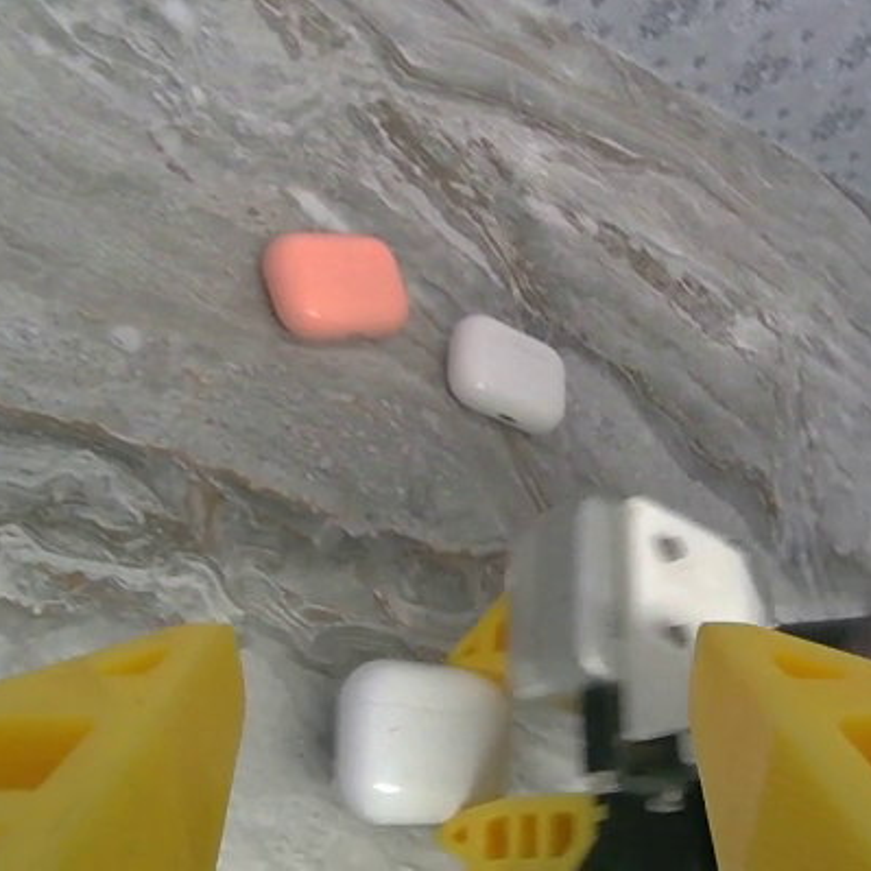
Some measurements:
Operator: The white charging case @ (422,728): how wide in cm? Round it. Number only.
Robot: 5
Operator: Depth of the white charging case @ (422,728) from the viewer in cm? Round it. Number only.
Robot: 25
